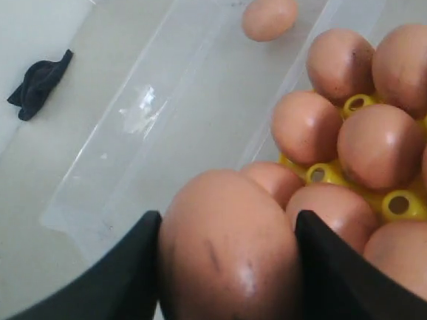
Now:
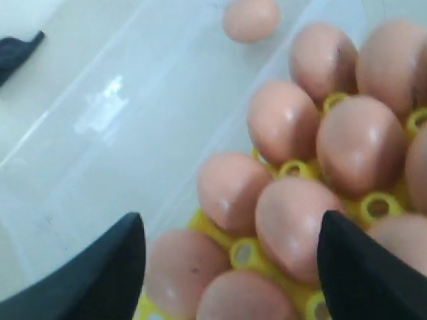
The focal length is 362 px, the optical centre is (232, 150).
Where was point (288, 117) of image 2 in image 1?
[310, 125]
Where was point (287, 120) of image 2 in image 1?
[309, 127]
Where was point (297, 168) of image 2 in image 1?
[321, 169]
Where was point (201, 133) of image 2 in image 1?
[231, 135]
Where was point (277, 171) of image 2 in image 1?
[304, 172]
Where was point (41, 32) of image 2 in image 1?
[68, 51]
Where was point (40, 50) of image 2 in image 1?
[71, 68]
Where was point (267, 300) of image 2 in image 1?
hidden
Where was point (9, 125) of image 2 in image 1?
[55, 143]
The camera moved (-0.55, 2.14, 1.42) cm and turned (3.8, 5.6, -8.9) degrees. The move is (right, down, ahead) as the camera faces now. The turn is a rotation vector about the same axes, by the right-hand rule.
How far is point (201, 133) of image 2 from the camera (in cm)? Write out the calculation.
In image 1: (231, 135)
Lens distortion: small
Corrected for the turn = (231, 135) rotated by (-3.8, -5.6, 8.9) degrees = (196, 156)
Disparity in y = 156 - 133 = 23 px
Pixels from centre = 156 - 150 = 6 px
Depth = (focal length * move down - pixels from centre * move ahead) / disparity = (362 * 2.14 - 6 * 1.42) / 23 = (774.68 - 8.52) / 23 = 766.16 / 23 = 33.3 cm
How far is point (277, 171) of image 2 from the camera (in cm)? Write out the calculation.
In image 1: (304, 172)
Lens distortion: small
Corrected for the turn = (304, 172) rotated by (-3.8, -5.6, 8.9) degrees = (262, 204)
Disparity in y = 204 - 171 = 33 px
Pixels from centre = 204 - 150 = 54 px
Depth = (focal length * move down - pixels from centre * move ahead) / disparity = (362 * 2.14 - 54 * 1.42) / 33 = (774.68 - 76.68) / 33 = 698 / 33 = 21.2 cm
